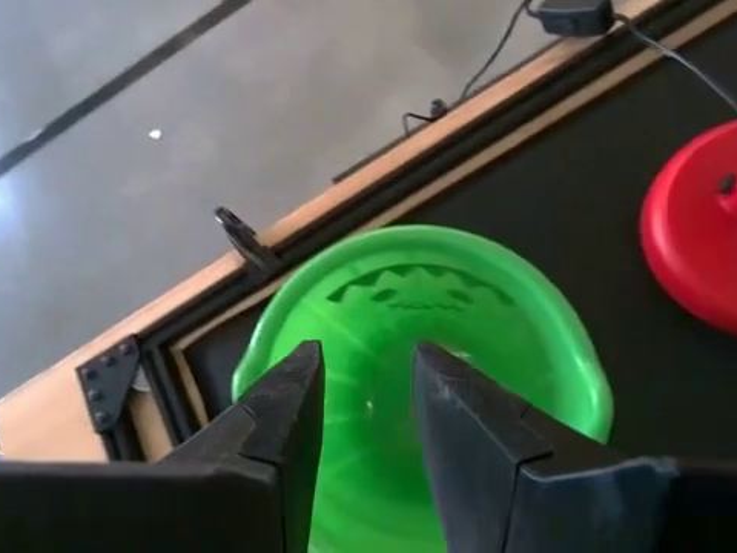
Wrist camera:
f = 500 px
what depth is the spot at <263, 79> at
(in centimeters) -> approximately 155.5 centimeters
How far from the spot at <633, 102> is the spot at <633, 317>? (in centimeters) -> approximately 16.4 centimeters
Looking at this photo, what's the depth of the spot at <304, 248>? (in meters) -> approximately 0.397 meters
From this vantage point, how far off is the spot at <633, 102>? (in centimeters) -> approximately 38.7 centimeters
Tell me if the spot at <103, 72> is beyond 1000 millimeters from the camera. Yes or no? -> yes
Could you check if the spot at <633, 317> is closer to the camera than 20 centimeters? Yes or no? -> no
